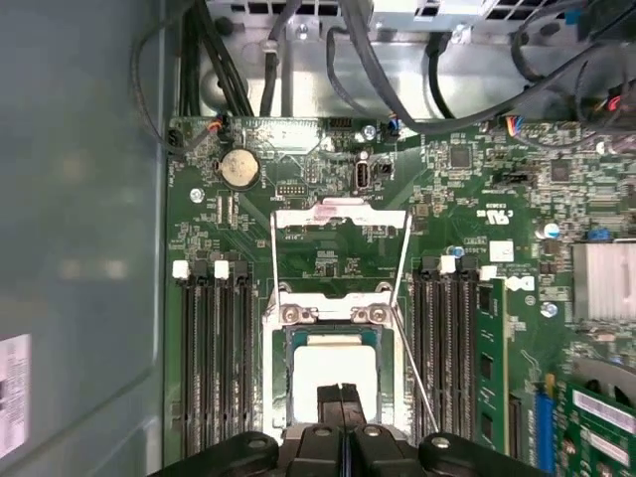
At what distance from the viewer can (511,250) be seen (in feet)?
0.720

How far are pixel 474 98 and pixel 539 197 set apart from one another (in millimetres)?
70

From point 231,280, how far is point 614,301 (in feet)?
0.678

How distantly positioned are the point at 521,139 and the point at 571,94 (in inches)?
1.96

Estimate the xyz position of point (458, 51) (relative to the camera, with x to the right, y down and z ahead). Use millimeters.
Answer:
(87, -117, 239)

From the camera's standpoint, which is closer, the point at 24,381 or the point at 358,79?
the point at 24,381

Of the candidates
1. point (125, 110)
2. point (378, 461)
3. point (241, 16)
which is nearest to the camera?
point (378, 461)

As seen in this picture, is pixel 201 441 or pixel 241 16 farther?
pixel 241 16

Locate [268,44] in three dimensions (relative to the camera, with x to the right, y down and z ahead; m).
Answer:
(-0.028, -0.117, 0.232)

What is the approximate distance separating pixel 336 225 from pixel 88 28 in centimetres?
13.4

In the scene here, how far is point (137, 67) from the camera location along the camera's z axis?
0.580 feet

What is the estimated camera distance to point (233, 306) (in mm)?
210

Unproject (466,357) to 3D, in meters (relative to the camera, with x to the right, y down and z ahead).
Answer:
(0.081, 0.062, 0.212)

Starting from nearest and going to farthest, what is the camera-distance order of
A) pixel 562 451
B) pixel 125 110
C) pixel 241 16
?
pixel 125 110 < pixel 562 451 < pixel 241 16

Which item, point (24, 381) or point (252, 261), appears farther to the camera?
point (252, 261)

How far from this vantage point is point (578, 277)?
0.215 m

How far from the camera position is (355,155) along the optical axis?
219mm

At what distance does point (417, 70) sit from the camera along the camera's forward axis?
23.7 cm

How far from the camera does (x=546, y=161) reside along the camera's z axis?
0.223 metres

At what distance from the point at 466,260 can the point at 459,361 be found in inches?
2.20

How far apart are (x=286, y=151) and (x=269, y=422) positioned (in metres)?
0.146

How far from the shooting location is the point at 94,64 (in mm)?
144

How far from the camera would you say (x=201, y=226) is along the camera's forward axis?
214mm
